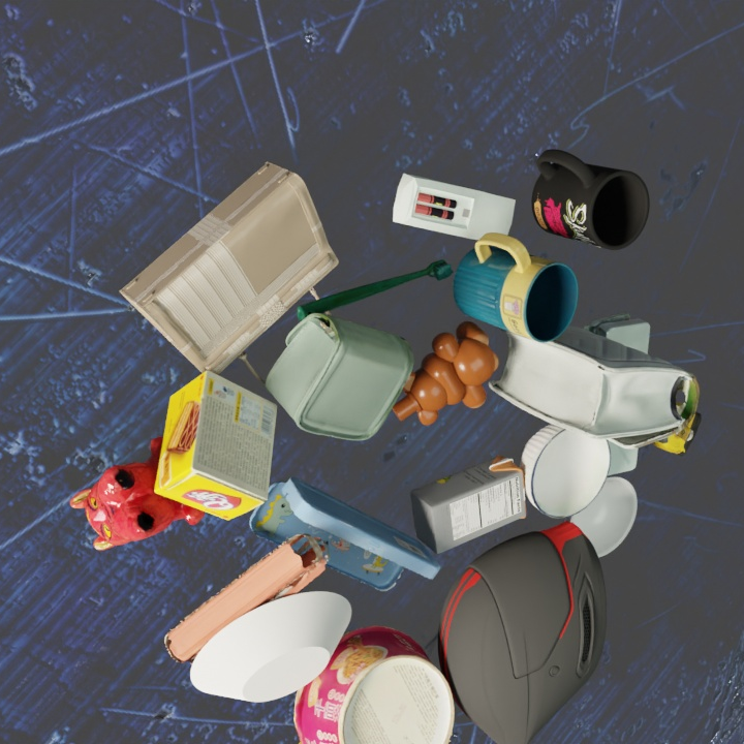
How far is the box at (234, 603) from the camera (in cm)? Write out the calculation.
Endpoints: (171, 656), (321, 545)
True size ≈ 18.5 cm
Apparent size = √((321 - 171)² + (656 - 545)²) = 187 px
Focal length ≈ 950 px
Distance = focal length × true size / apparent size = 950 × 18.5 / 187 = 94.0 cm
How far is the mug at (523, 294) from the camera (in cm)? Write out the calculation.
Endpoints: (458, 263), (575, 311)
True size ≈ 13.0 cm
Apparent size = √((575 - 458)² + (311 - 263)²) = 126 px
Distance = focal length × true size / apparent size = 950 × 13.0 / 126 = 98.0 cm
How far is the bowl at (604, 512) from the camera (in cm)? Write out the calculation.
Endpoints: (634, 488), (587, 539)
True size ≈ 8.8 cm
Apparent size = √((634 - 587)² + (539 - 488)²) = 69 px
Distance = focal length × true size / apparent size = 950 × 8.8 / 69 = 121.2 cm
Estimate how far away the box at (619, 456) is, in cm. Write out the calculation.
Endpoints: (608, 316), (632, 470)
True size ≈ 19.0 cm
Apparent size = √((632 - 608)² + (470 - 316)²) = 156 px
Distance = focal length × true size / apparent size = 950 × 19.0 / 156 = 115.7 cm
